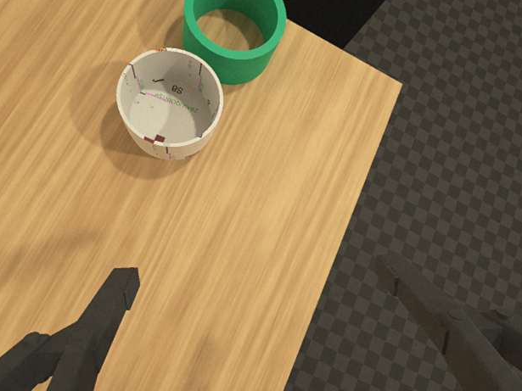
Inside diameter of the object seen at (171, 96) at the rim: 7.9cm
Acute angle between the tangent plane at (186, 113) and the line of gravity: 90°
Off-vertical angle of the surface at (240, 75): 0°
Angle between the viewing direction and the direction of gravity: 17°
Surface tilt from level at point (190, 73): 88°
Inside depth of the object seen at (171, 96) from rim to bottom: 4.7cm
